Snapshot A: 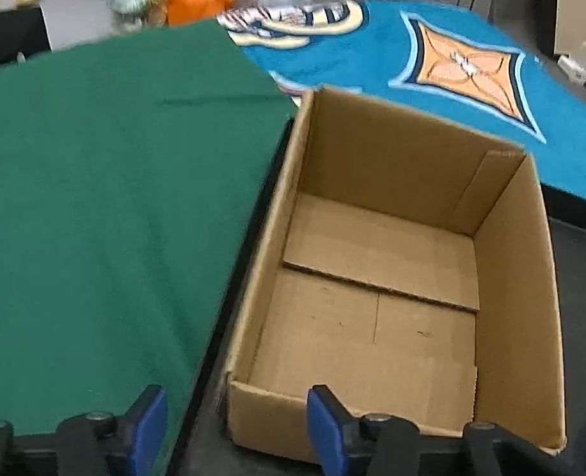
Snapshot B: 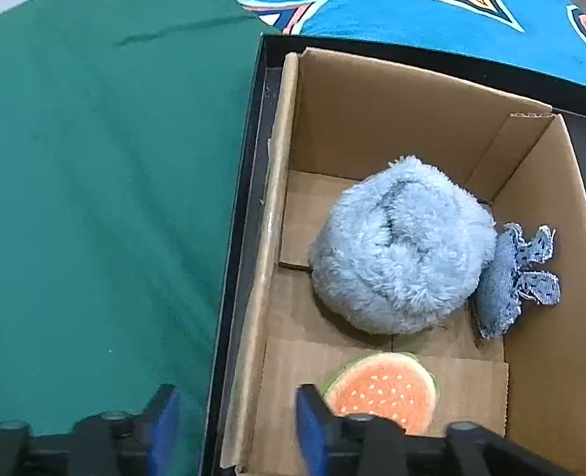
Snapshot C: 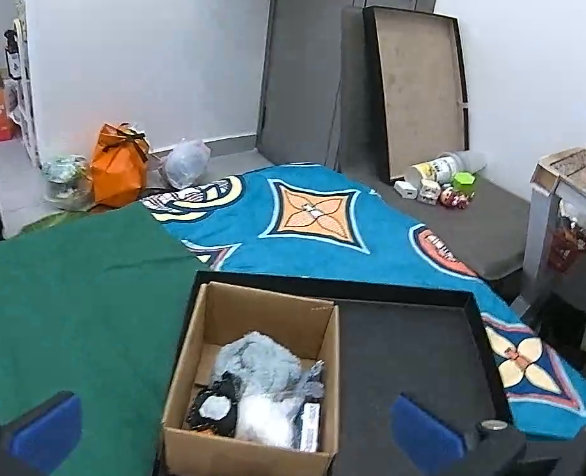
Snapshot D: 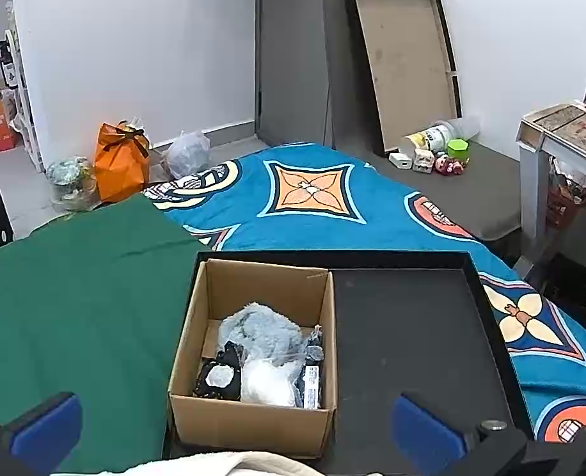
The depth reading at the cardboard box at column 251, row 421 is 14.8 inches.
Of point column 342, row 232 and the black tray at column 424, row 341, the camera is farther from point column 342, row 232.
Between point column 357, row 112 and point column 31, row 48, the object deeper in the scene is point column 31, row 48.
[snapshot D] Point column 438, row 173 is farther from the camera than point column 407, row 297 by 14.1 inches.
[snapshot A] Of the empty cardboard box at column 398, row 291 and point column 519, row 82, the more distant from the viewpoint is point column 519, row 82.
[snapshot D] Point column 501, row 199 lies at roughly 35.2 inches from the camera.
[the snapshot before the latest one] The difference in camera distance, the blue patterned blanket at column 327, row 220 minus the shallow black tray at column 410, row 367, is 9.5 inches.
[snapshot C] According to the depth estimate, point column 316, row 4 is 57.1 inches from the camera.
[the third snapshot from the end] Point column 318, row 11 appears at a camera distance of 15.2 inches.
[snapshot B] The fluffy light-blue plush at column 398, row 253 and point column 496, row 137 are 3.8 inches apart.
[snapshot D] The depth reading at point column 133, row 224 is 28.4 inches.
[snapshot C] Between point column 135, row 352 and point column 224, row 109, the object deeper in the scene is point column 224, row 109.
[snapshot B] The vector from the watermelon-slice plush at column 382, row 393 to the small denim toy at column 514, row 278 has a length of 3.3 inches.
